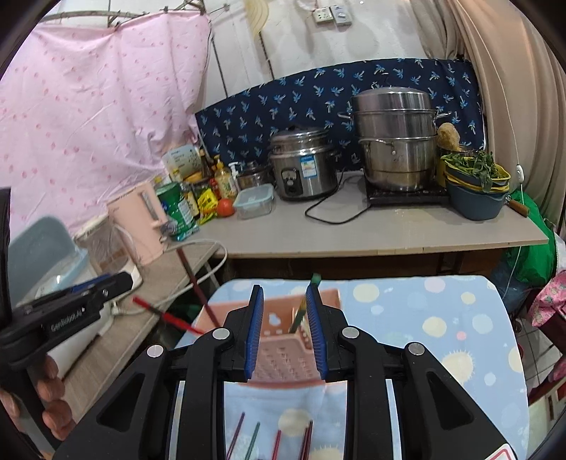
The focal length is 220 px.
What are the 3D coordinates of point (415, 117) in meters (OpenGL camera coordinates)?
(0.367, 0.336, -0.464)

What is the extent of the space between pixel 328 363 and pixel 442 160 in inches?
31.43

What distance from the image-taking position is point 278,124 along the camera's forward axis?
0.956 m

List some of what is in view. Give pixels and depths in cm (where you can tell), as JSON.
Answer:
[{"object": "green chopstick", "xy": [301, 311]}, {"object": "basket", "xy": [283, 349], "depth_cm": 22.9}]

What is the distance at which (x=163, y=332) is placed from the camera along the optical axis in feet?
1.777

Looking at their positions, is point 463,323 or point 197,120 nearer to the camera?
point 463,323

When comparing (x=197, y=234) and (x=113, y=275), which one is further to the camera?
(x=197, y=234)

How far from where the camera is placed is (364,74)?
2.297ft

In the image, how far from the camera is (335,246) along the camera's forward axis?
534mm

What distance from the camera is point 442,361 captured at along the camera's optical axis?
0.234m

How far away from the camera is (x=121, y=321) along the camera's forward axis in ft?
1.297

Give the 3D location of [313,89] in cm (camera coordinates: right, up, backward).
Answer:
(12.9, 65.6, -80.5)

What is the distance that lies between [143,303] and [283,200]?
0.739 metres

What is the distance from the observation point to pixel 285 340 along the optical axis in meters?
0.217

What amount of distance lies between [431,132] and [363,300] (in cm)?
52.7

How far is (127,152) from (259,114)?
637 millimetres

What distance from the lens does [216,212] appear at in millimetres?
886

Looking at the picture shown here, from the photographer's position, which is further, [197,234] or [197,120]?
[197,120]
